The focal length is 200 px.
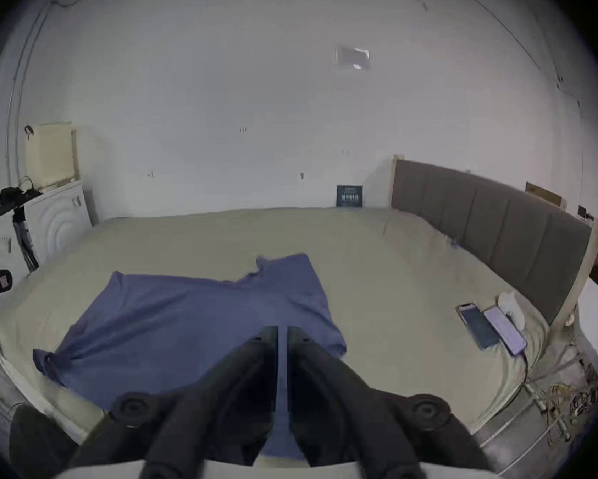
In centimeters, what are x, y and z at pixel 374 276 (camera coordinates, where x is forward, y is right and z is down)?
(52.2, 20.8, 10.1)

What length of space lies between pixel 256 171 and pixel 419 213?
91.8 centimetres

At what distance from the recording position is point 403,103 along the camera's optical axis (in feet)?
3.35

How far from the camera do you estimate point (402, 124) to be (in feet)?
3.54

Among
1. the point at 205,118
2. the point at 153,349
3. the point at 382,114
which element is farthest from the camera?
the point at 382,114

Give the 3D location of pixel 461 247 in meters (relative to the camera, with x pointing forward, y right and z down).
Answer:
(0.612, 0.624, 0.028)

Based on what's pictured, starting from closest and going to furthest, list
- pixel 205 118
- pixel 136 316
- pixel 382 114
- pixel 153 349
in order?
pixel 153 349 < pixel 136 316 < pixel 205 118 < pixel 382 114

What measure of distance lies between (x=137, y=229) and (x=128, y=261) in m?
0.39

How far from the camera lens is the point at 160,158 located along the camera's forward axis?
0.99 meters

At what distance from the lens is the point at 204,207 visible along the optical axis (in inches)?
45.30

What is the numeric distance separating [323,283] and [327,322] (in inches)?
5.17

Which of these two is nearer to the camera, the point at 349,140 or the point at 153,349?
the point at 153,349

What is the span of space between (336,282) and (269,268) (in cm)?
17.9

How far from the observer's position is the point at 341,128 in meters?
1.07

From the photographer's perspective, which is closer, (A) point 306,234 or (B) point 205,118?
(A) point 306,234

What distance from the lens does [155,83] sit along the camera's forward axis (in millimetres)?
776

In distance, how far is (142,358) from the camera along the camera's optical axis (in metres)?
0.25

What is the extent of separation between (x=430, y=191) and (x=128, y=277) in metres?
1.23

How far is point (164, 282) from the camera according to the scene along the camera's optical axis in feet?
1.47

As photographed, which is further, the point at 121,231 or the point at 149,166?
the point at 149,166

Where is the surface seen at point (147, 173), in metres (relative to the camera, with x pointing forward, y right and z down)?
(1.004, -0.968, -0.428)

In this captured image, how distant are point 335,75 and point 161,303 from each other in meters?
1.36

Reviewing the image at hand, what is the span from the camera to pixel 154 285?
17.05 inches
